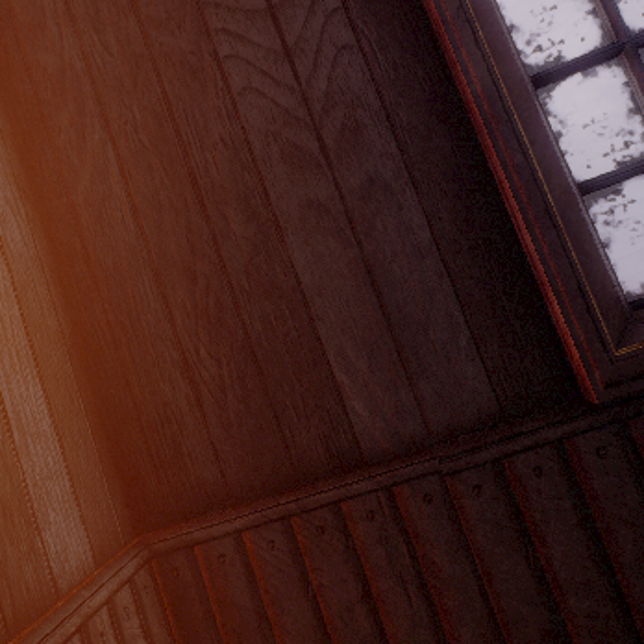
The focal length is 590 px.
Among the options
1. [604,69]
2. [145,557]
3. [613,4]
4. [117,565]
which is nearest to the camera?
[117,565]

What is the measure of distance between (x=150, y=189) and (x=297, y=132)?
0.48 meters

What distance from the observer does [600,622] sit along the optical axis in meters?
1.62

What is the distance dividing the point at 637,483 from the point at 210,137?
1.50m

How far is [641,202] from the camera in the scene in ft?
20.5

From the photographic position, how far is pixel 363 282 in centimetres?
174

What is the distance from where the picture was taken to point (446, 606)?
163 centimetres

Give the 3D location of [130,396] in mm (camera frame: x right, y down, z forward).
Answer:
(-593, 229, 1738)

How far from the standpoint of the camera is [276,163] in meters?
1.77

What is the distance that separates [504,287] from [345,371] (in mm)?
488

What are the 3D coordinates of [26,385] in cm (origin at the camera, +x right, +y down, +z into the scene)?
(-74, 16, 138)

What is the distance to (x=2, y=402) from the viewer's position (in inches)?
49.4

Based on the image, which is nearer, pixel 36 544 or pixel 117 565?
pixel 36 544

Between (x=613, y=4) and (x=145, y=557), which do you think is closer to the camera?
(x=145, y=557)

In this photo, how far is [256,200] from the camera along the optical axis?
5.79ft

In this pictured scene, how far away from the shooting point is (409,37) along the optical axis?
5.85 ft

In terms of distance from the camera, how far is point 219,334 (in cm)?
174

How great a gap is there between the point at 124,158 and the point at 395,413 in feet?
3.70

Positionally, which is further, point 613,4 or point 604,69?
point 604,69

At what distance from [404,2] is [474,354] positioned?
3.40ft

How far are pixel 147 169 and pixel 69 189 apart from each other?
26cm

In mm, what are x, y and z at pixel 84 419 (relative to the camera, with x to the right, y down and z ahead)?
(-696, 282, 1629)

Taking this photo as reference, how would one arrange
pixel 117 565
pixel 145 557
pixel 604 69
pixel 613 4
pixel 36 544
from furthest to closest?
pixel 604 69
pixel 613 4
pixel 145 557
pixel 117 565
pixel 36 544
